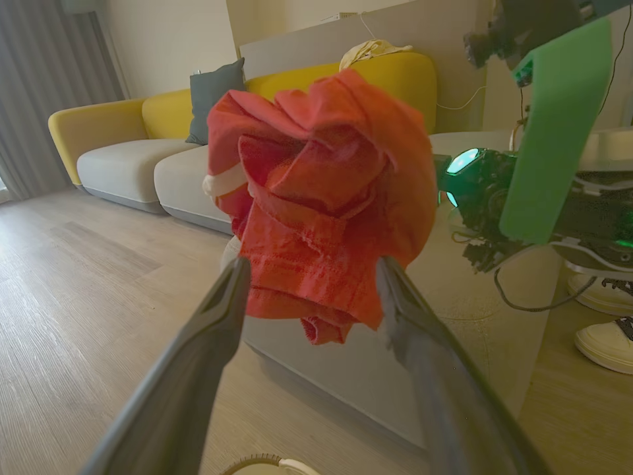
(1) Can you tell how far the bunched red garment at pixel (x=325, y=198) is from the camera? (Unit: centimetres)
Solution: 14.6
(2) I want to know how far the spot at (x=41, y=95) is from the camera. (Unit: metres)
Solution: 2.728
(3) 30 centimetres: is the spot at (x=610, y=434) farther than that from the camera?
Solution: Yes.
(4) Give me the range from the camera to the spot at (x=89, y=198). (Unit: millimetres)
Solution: 2441
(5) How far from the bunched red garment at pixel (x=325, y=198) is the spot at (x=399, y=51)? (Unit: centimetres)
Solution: 149.5
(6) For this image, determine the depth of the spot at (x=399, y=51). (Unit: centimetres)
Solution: 136.2
